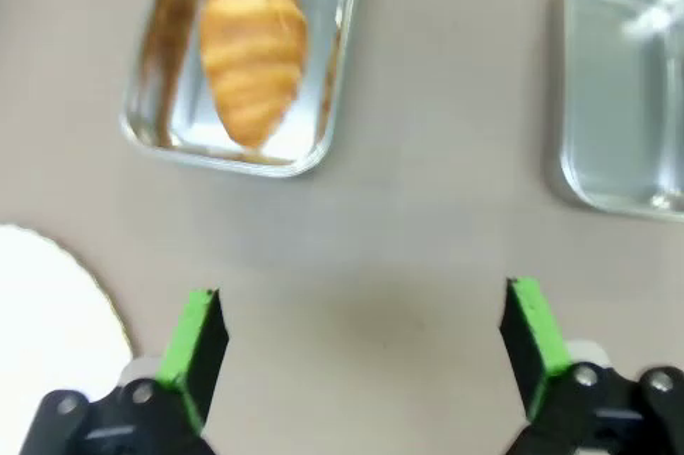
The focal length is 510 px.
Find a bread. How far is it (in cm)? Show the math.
Pixel: (253, 26)
Edges: (201, 44), (305, 44)
Apparent size = 305 − 201 = 104 px
Actual size ≈ 6.6 cm
Distance = focal length × actual size ÷ apparent size = 510 × 6.6 ÷ 104 = 32.4 cm
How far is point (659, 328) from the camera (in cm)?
31.1
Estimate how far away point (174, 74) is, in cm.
33.5
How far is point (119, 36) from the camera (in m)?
0.351
